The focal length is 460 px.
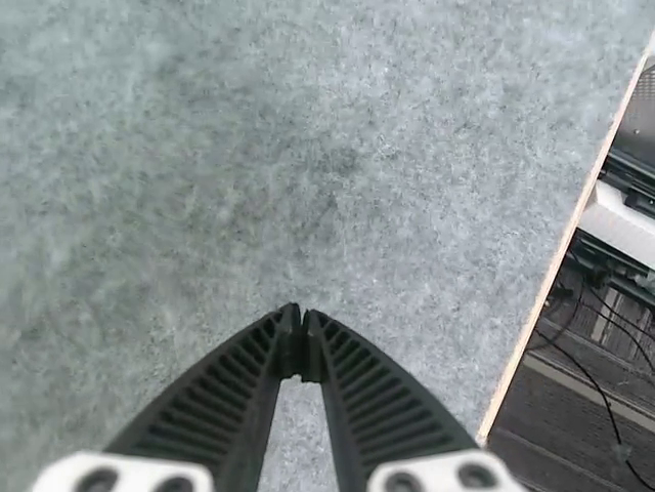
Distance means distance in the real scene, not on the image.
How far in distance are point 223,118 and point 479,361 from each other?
0.478ft

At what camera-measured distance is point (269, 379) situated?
0.354 ft

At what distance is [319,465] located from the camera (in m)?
0.182

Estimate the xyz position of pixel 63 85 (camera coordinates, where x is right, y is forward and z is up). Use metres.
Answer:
(-0.099, 0.179, 0.060)

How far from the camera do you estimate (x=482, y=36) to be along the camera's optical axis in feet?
0.685

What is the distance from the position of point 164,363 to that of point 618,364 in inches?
36.97

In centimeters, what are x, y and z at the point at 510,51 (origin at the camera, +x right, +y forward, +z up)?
(8.4, 21.0, 8.5)

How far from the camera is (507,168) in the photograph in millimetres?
206

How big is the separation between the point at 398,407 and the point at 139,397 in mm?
119

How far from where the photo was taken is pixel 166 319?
177 mm

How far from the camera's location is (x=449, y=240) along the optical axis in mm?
199

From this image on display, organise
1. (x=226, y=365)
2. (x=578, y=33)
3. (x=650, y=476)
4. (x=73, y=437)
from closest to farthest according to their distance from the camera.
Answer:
(x=226, y=365), (x=73, y=437), (x=578, y=33), (x=650, y=476)

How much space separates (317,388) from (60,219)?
0.117 meters

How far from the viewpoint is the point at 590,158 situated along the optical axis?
21.2 centimetres

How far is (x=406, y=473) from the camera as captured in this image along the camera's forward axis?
2.92 inches

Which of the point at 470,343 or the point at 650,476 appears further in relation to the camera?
the point at 650,476

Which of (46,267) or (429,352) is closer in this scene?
(46,267)

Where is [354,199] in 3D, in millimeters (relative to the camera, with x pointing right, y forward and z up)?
(13, 194, 17)

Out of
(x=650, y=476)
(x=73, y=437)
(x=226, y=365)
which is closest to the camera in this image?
(x=226, y=365)

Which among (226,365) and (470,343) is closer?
(226,365)

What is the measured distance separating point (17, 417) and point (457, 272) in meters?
0.177

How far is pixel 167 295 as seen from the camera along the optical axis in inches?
7.02

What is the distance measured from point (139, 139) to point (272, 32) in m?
0.070
